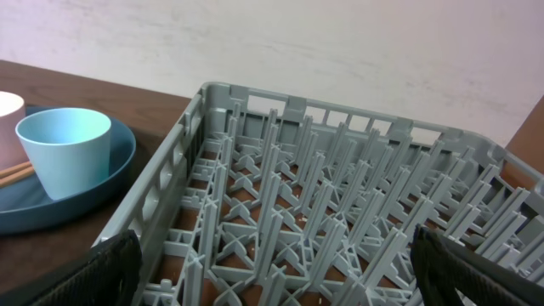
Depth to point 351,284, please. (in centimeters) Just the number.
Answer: 25.0
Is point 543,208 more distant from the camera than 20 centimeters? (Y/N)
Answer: Y.
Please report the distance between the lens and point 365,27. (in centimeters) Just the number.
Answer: 51.9
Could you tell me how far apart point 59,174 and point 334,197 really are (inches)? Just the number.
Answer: 12.5
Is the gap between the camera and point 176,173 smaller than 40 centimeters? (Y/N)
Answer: Y.
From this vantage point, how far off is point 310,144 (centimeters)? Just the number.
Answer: 38.2
